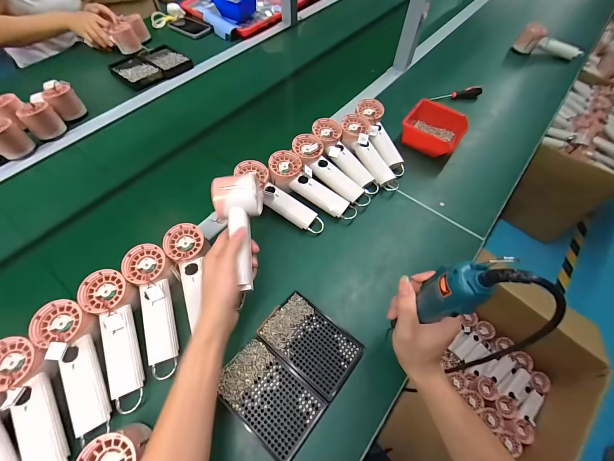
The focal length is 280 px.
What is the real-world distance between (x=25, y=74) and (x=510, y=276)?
1.416m

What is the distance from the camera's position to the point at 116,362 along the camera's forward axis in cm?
39.1

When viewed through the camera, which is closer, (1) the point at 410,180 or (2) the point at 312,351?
(2) the point at 312,351

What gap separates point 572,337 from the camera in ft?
2.849

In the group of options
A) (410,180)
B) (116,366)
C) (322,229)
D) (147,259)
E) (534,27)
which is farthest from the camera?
(534,27)

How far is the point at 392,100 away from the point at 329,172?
0.676 m

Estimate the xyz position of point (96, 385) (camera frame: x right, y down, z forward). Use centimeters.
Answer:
(-28.0, 20.7, 37.7)

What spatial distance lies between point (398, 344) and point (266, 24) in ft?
3.556

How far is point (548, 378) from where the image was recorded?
981 mm

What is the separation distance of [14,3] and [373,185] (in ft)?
3.838

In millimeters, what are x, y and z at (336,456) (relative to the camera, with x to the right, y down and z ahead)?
(40, 310, 389)

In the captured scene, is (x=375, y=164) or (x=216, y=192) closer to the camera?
(x=216, y=192)

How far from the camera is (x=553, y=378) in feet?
3.209

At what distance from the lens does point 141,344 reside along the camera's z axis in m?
0.407

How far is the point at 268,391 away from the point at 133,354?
0.198 m

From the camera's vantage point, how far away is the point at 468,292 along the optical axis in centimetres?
22.4

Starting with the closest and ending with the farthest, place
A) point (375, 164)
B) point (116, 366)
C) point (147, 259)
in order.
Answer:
1. point (116, 366)
2. point (147, 259)
3. point (375, 164)

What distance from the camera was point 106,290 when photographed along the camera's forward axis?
16.45 inches

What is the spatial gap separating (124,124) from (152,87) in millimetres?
149

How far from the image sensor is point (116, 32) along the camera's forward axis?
0.842m

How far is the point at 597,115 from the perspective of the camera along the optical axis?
1.132m

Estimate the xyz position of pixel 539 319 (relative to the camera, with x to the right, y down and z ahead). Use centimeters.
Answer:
(77.6, 29.7, 94.6)

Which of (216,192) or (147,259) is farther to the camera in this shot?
(147,259)
